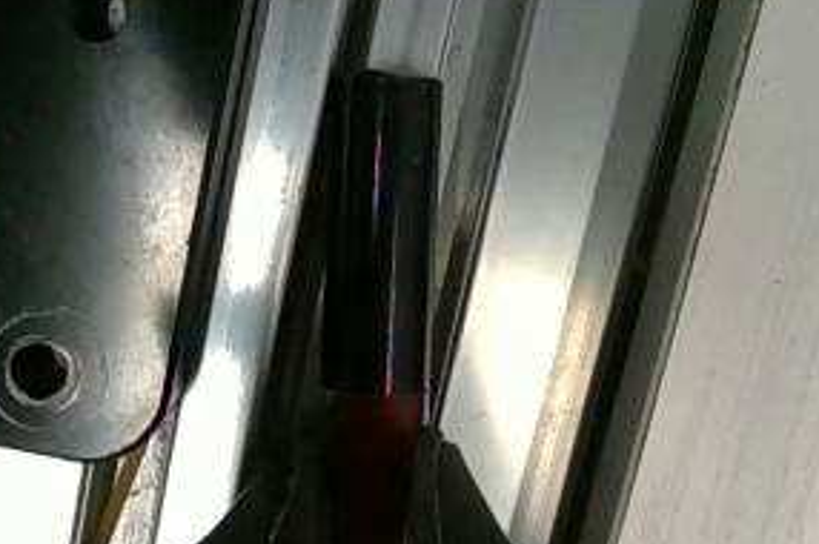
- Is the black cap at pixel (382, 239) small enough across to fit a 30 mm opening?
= yes
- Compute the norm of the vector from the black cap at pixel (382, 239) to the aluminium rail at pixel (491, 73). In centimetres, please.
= 2.4
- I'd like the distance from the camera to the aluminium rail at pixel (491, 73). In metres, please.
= 0.134
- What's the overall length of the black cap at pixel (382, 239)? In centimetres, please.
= 3.7
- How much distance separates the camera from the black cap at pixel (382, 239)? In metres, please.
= 0.131
